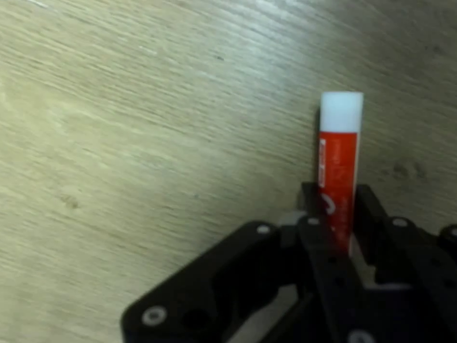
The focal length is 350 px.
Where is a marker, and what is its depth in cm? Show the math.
Pixel: (340, 102)
Endpoints: (318, 169), (356, 172)
Span in the image = √((356 - 318)² + (172 - 169)²) = 38 px
Physical span ≈ 1.6 cm
Distance from the camera = focal length × physical span / span in the image = 350 × 1.6 / 38 = 14.7 cm
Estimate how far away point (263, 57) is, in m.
0.167
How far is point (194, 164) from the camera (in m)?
0.179
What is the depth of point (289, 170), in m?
0.178
